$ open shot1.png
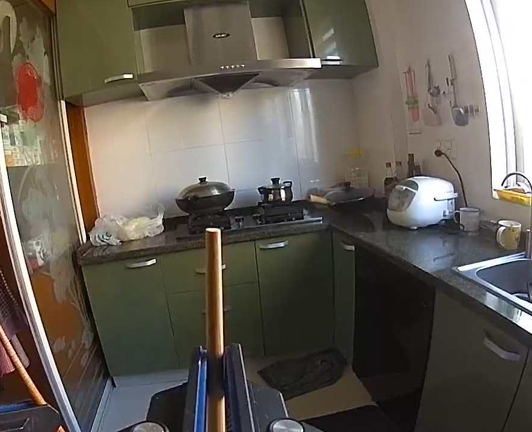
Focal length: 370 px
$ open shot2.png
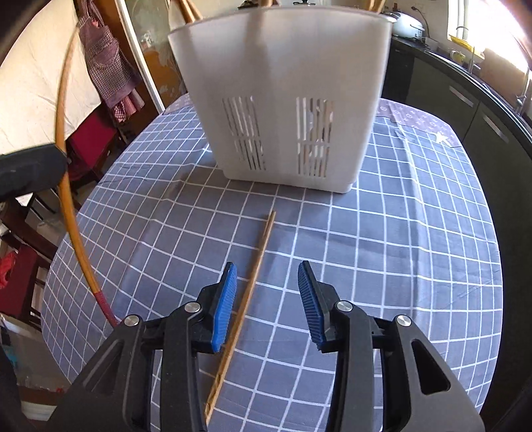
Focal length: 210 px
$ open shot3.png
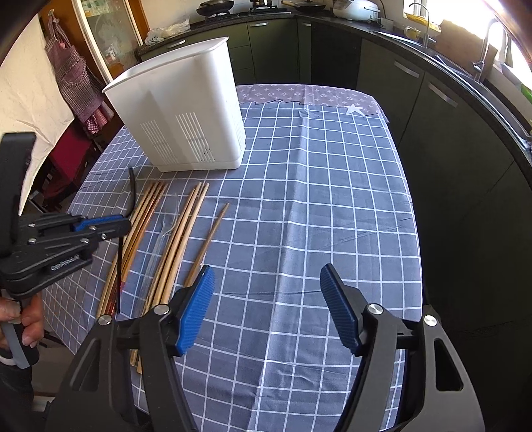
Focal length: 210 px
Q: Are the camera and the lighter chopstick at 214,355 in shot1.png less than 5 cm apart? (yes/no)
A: No
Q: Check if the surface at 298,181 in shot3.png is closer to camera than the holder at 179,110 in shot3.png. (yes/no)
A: No
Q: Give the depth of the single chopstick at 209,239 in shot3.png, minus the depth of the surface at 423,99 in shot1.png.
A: -151 cm
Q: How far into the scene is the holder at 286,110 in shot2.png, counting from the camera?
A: About 12 cm
